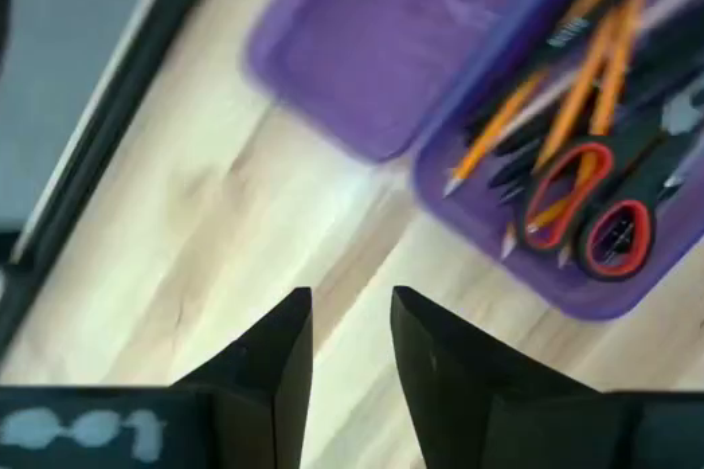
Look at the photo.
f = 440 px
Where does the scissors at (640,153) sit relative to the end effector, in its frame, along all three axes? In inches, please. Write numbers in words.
Right by six inches / up by one inch / forward by five inches.
